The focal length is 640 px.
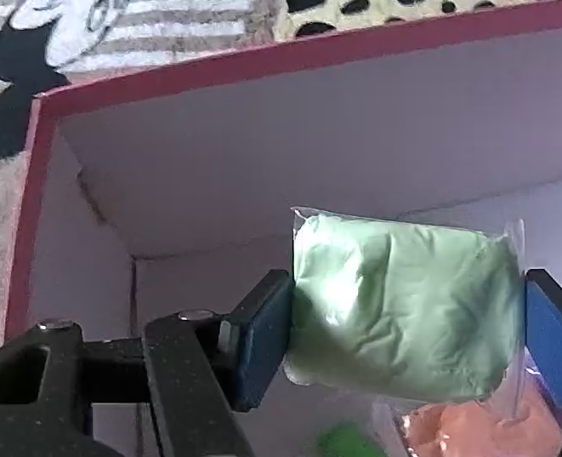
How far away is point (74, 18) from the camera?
38.8 cm

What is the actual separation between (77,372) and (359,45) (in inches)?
5.83

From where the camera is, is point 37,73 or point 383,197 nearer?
point 383,197

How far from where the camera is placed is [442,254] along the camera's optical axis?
135mm

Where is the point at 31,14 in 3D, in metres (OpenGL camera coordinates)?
(-0.180, 0.140, -0.404)

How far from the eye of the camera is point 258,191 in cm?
25.1

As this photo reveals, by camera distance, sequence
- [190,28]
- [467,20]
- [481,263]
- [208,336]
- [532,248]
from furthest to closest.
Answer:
[190,28] > [532,248] > [467,20] > [481,263] > [208,336]

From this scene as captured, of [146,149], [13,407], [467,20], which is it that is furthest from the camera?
[146,149]

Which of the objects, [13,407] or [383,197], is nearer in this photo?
[13,407]

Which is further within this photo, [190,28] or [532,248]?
[190,28]

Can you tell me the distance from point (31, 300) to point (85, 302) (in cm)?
4.4

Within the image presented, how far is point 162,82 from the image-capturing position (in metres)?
0.205

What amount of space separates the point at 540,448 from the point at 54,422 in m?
0.175

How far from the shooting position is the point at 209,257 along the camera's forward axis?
27.9 cm

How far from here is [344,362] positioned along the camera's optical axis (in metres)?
0.137

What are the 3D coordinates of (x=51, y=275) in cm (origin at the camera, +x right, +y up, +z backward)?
(-7.3, -1.6, -19.2)

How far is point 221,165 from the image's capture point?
0.776 ft

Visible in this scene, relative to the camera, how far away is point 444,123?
9.11 inches

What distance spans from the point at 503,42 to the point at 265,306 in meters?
0.134

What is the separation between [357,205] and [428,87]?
68 millimetres

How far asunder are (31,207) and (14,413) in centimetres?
12.2

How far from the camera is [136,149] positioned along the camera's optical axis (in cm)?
22.5

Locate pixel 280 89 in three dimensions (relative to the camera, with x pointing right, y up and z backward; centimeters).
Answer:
(-0.1, 4.6, -21.0)
